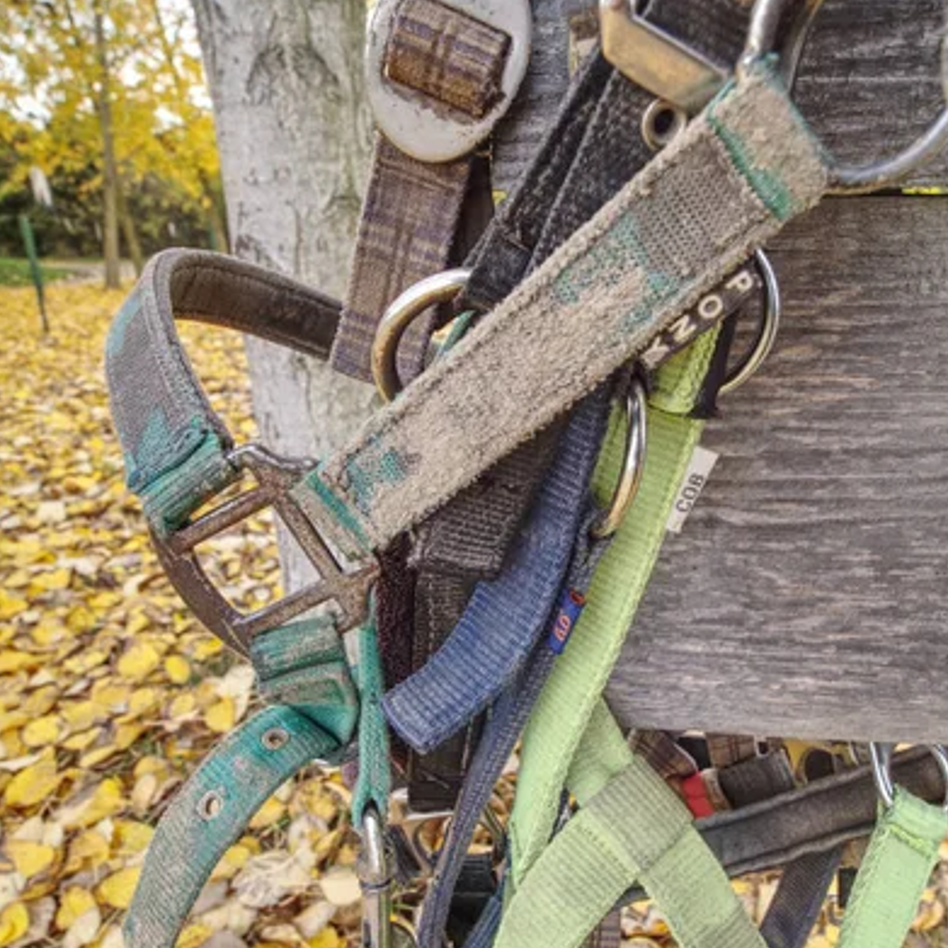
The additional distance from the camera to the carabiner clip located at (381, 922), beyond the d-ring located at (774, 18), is 5.1 inches.
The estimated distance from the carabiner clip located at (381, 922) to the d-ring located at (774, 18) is 11.9 inches.
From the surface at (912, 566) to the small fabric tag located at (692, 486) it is 3.2 inches.
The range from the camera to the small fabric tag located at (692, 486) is 12.5 inches.
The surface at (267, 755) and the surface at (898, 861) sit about 9.2 inches from each other.
